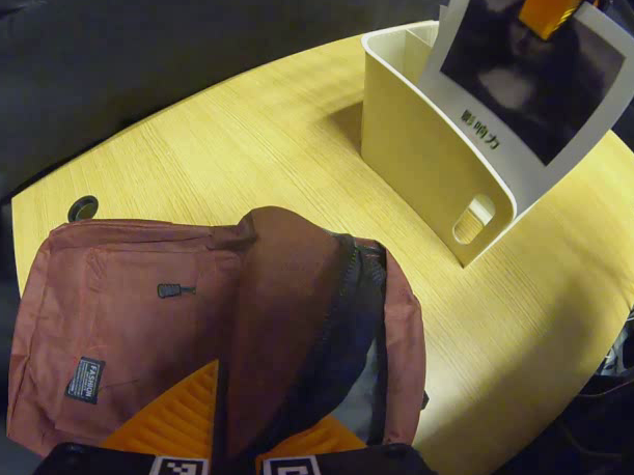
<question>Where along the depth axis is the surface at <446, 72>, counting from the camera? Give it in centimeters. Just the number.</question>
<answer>27.0</answer>
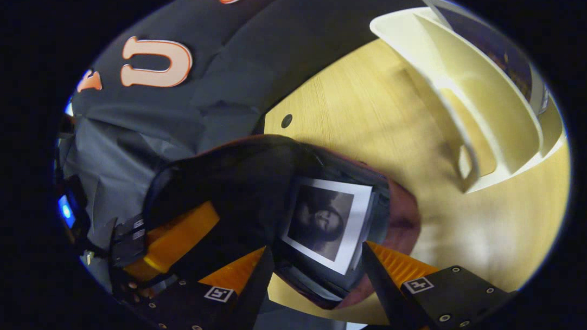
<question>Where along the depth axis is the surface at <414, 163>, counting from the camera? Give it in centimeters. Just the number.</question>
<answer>23.4</answer>
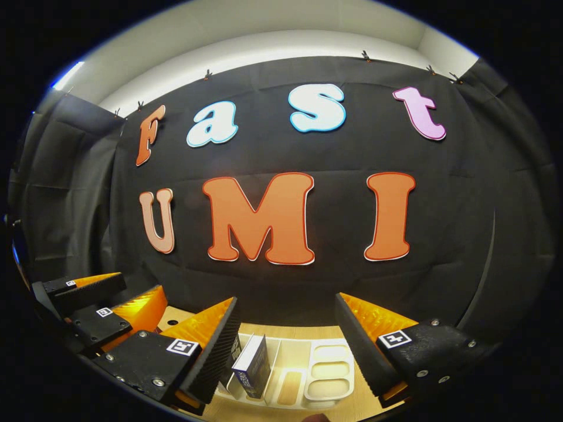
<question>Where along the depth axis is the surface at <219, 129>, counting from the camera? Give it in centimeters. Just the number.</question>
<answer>60.4</answer>
